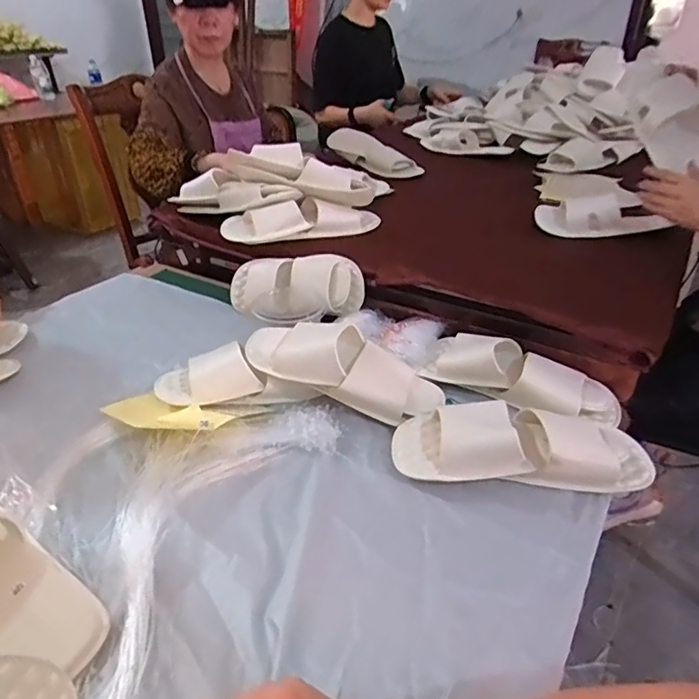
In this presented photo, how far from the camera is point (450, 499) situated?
609mm

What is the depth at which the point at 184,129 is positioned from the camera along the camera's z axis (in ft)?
4.498

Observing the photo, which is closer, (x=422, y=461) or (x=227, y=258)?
(x=422, y=461)

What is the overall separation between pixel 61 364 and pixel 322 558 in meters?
0.541

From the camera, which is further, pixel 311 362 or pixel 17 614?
pixel 311 362

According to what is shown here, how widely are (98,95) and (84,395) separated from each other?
4.049ft

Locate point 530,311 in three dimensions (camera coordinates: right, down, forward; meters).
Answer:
(0.262, -0.055, 0.783)

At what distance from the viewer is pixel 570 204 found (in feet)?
3.499

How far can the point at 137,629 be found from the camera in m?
0.480

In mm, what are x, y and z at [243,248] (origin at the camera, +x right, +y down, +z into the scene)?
(-199, -190, 1018)

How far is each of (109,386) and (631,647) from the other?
1.157 m

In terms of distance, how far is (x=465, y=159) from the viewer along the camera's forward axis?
1.489 m

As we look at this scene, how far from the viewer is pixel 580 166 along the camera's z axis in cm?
143.0

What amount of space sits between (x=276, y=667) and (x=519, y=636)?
0.219 metres

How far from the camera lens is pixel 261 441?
67.8 centimetres

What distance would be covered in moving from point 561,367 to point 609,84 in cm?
115.6

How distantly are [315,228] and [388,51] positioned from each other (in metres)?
1.403

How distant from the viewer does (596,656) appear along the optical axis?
1.114 metres

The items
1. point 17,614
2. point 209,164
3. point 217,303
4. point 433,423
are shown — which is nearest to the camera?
point 17,614

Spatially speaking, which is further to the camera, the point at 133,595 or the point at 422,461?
the point at 422,461

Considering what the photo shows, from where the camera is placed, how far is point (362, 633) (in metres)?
0.494

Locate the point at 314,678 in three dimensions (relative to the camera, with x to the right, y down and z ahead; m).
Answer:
(-0.029, 0.278, 0.456)

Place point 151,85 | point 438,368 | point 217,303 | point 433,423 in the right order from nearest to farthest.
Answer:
point 433,423 → point 438,368 → point 217,303 → point 151,85
